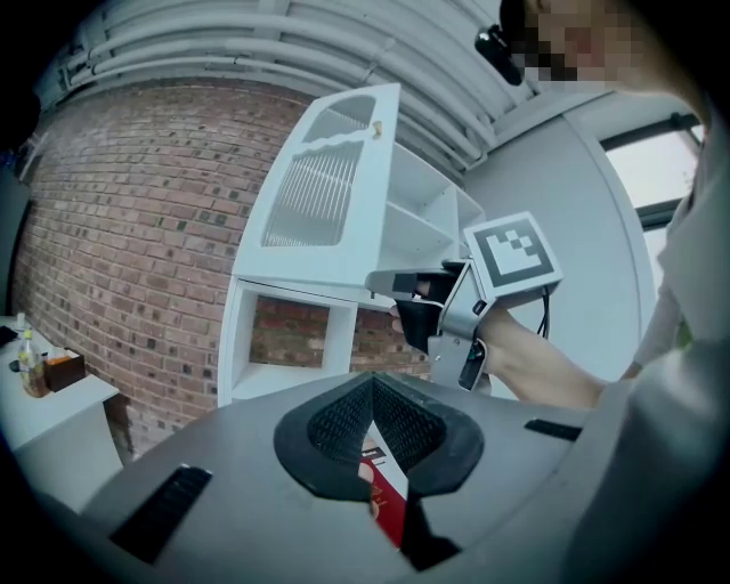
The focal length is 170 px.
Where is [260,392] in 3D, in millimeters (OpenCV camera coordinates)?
(-246, 238, 323)

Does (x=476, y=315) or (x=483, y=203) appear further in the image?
(x=483, y=203)

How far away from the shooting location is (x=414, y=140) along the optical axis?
109.7 cm

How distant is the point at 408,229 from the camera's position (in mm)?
634

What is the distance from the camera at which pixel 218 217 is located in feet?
1.705

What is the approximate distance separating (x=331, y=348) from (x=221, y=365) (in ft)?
1.001

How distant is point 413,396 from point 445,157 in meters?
1.850

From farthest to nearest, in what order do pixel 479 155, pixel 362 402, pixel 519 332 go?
pixel 479 155 > pixel 519 332 > pixel 362 402

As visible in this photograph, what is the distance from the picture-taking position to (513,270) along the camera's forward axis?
0.101 metres

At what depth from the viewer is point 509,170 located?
944mm

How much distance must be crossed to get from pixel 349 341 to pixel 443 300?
31.4 cm

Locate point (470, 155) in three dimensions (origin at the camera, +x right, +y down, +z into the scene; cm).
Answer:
(78.3, -102.4, 100.3)

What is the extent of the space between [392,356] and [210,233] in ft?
3.153

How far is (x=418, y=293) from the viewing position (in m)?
0.159

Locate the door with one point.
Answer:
[331, 193]

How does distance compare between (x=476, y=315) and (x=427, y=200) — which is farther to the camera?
(x=427, y=200)

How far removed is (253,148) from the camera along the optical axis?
58.2 centimetres

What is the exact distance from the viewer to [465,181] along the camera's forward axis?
1.316 m
